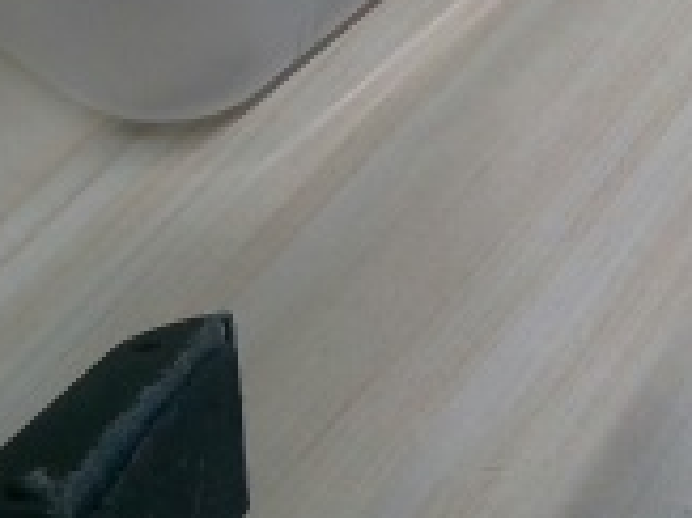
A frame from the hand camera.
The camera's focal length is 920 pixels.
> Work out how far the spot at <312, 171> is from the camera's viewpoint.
The depth is 17 centimeters.
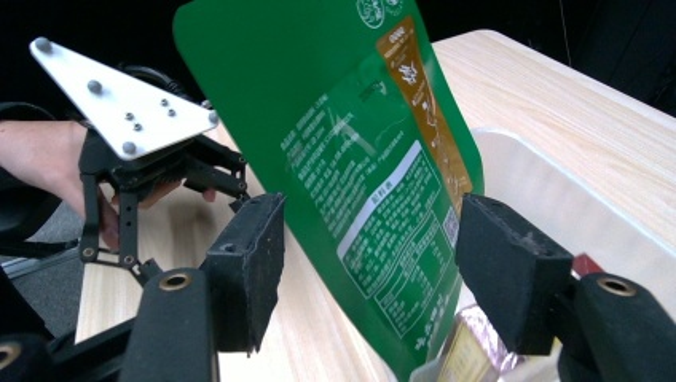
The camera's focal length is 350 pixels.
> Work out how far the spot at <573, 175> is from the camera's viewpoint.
The depth is 21 centimeters.
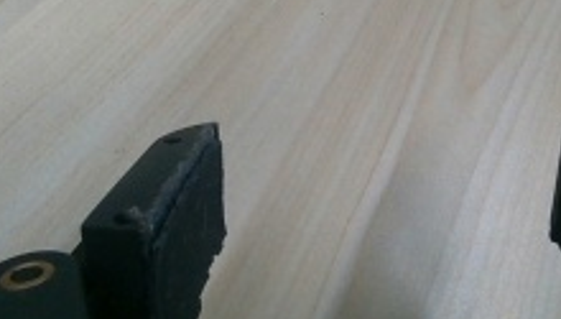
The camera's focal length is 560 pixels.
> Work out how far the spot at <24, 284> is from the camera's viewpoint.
The depth is 7 centimeters.
